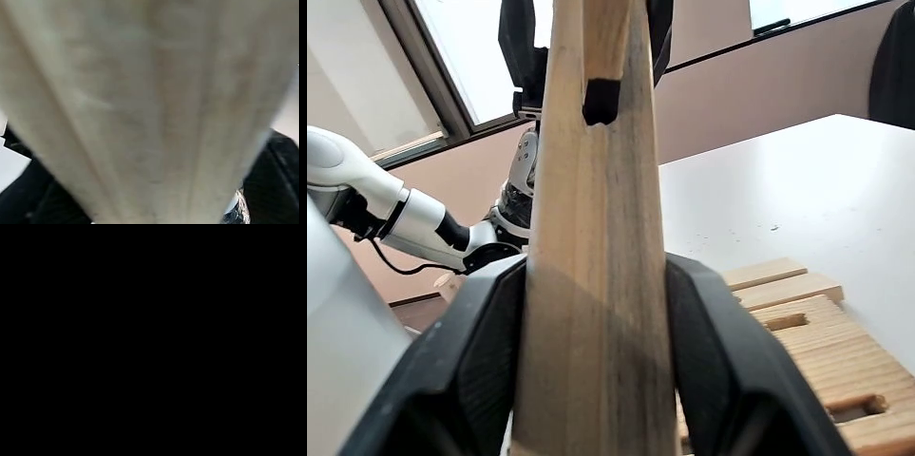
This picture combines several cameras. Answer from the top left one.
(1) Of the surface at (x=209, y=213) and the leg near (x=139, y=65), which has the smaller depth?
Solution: The leg near (x=139, y=65).
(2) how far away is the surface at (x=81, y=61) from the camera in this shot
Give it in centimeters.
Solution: 4.1 centimeters.
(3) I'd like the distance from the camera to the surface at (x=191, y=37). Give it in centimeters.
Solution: 3.9 centimeters.
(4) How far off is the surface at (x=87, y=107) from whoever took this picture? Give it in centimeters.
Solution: 4.5 centimeters.
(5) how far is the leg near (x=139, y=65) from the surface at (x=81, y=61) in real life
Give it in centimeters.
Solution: 1.0 centimeters.
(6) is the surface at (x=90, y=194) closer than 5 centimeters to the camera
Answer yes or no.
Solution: No.
